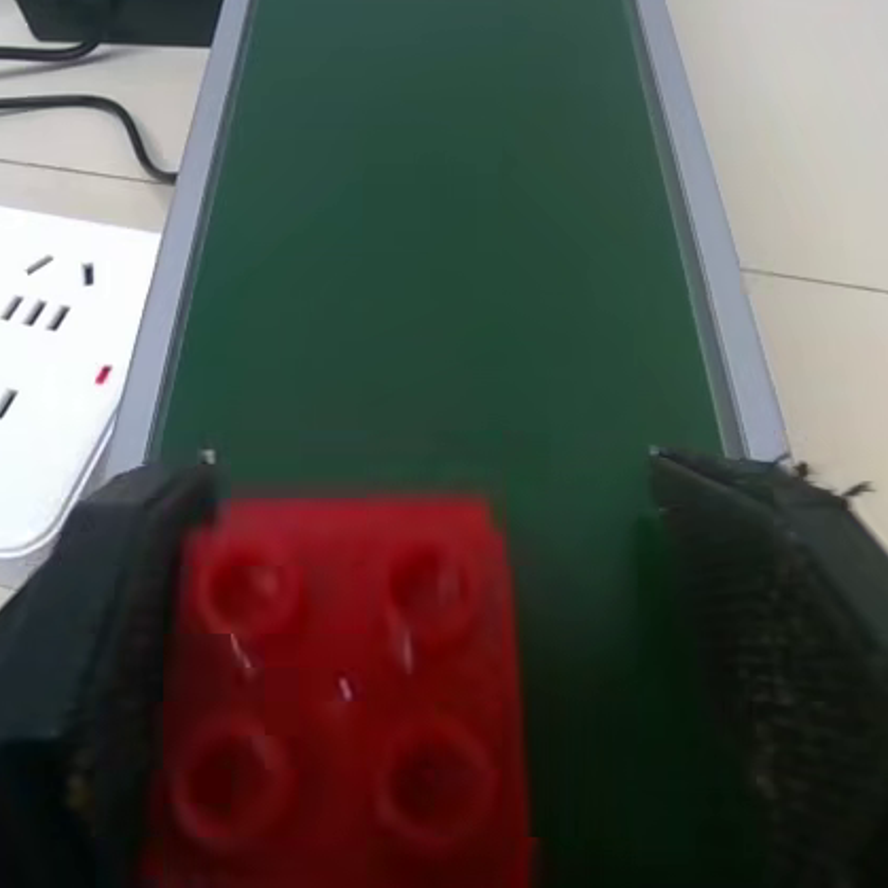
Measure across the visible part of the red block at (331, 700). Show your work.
Physical span ≈ 3.3 cm
Endpoints: (166, 700), (520, 700)
Apparent span = 520 - 166 = 354 px
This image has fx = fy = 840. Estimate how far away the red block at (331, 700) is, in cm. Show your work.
Distance = focal length · physical span / apparent span = 840 · 3.3 / 354 = 7.8 cm
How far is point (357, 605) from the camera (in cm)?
8.4
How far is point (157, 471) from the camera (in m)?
0.09
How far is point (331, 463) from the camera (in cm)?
11.9
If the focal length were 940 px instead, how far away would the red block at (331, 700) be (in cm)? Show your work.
Distance = focal length · physical span / apparent span = 940 · 3.3 / 354 = 8.8 cm
